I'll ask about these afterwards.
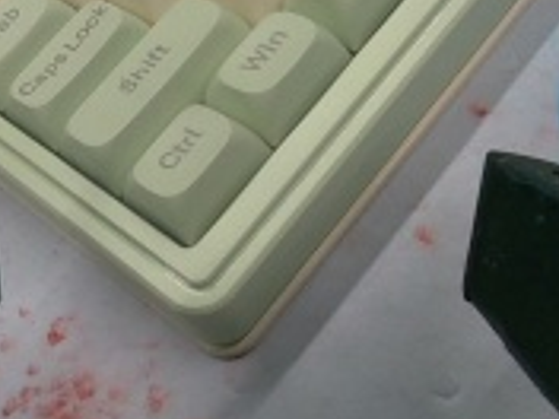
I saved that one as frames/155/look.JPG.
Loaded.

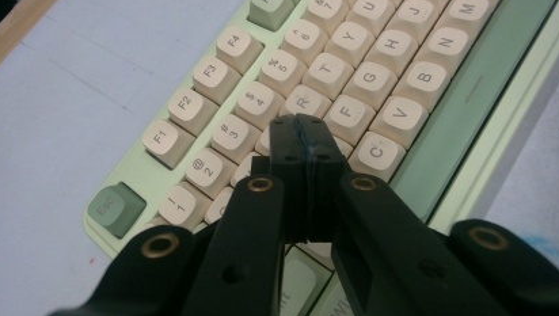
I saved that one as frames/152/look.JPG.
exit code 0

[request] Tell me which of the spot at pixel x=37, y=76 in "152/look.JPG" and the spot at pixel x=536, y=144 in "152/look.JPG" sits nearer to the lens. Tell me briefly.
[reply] The closer one is the spot at pixel x=536, y=144 in "152/look.JPG".
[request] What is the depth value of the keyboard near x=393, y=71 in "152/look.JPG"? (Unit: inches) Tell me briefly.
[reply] Maybe 5.0 in.
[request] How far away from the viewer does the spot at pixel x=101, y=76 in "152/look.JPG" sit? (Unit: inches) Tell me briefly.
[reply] 8.4 in or so.
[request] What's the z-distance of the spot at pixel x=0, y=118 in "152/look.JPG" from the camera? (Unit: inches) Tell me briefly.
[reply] Depth: 8.9 in.
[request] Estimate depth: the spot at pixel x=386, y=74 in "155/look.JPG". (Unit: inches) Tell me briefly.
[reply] About 5.0 in from the camera.
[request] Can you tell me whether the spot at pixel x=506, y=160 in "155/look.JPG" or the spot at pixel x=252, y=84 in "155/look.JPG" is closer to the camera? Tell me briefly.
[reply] That's the spot at pixel x=506, y=160 in "155/look.JPG".
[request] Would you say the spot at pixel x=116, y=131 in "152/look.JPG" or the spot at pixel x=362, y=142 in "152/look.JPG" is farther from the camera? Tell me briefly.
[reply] My answer is the spot at pixel x=116, y=131 in "152/look.JPG".
